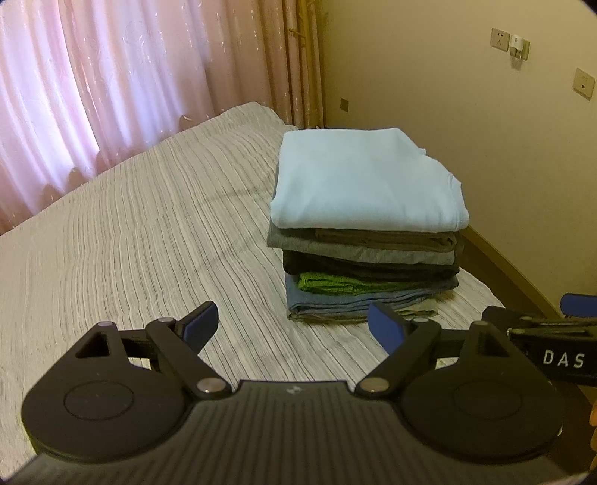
- the spot at pixel 391,185 observed depth (cm): 35.4
- the spot at pixel 88,280 depth estimate (cm): 58.3
- the spot at pixel 375,448 compared to the spot at pixel 287,359, nearer: spot at pixel 375,448
